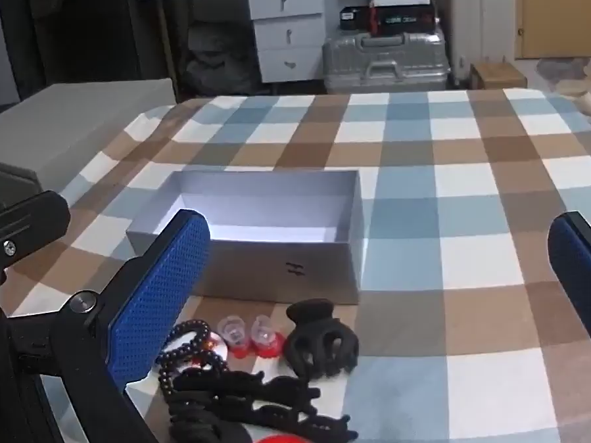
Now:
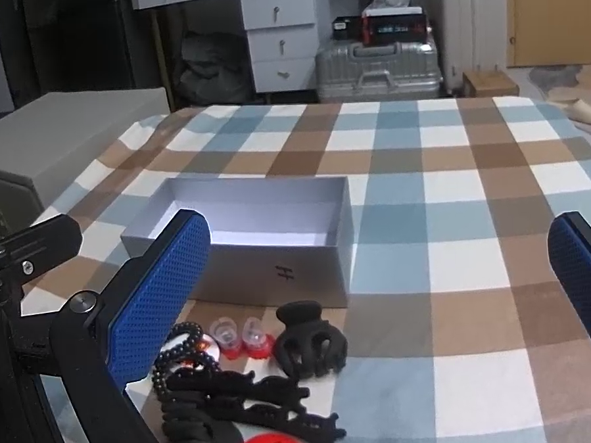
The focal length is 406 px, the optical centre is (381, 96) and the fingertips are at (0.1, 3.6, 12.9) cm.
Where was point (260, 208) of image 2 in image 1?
[268, 201]
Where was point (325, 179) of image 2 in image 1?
[335, 172]
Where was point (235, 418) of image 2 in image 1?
[243, 419]
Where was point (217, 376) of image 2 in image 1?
[226, 376]
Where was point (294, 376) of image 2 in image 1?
[305, 376]
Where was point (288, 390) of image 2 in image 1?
[299, 390]
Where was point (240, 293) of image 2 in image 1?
[249, 290]
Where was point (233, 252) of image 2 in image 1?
[241, 247]
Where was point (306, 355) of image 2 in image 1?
[317, 354]
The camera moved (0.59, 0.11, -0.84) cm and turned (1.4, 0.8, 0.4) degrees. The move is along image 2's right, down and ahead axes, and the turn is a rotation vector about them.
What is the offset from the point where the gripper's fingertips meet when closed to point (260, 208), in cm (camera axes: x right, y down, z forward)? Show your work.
Match in image 1: (268, 201)
Lens distortion: small
Corrected for the turn = (268, 201) rotated by (-1.4, -0.8, -0.4) degrees = (262, 213)
Disparity in y = 213 − 208 = 5 px, too small to triangulate
Estimated depth ≈ 35.4 cm
Right of the camera ≈ -11.2 cm
Down from the camera ≈ 10.4 cm
From the fingertips = (right, down, depth) − fingertips = (-11.2, 10.4, 35.4) − (0.1, 3.6, 12.9) = (-11.3, 6.8, 22.5) cm
Between the fingers? no
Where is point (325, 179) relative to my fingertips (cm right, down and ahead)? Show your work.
Match in image 1: (335, 172)
Lens distortion: small
Corrected for the turn = (335, 172) rotated by (-1.4, -0.8, -0.4) degrees = (330, 183)
Disparity in x = 330 − 325 = 5 px, too small to triangulate
Estimated depth ≈ 34.4 cm
Right of the camera ≈ -4.8 cm
Down from the camera ≈ 7.2 cm
From the fingertips = (right, down, depth) − fingertips = (-4.8, 7.2, 34.4) − (0.1, 3.6, 12.9) = (-4.9, 3.6, 21.5) cm
Between the fingers? no
